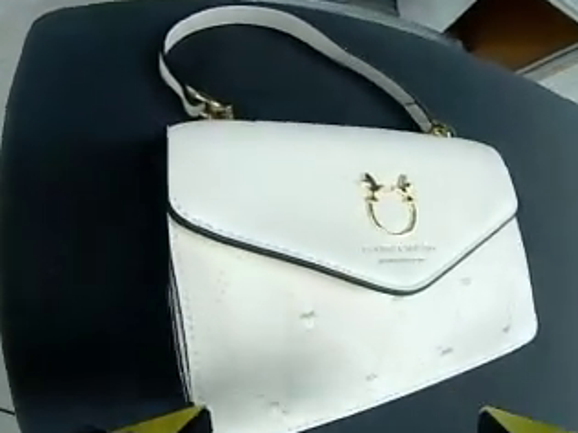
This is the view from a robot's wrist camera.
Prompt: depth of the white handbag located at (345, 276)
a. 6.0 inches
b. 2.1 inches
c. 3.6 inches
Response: a. 6.0 inches

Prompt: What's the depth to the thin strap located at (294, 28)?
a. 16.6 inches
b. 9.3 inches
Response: b. 9.3 inches

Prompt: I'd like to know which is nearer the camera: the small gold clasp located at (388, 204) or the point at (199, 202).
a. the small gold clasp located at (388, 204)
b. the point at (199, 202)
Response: b. the point at (199, 202)

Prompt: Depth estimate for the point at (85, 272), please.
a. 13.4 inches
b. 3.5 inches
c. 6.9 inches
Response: c. 6.9 inches

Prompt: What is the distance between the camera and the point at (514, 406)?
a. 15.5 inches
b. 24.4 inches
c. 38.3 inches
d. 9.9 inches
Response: d. 9.9 inches

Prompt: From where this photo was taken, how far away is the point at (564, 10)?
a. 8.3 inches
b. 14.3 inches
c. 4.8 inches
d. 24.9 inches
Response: d. 24.9 inches

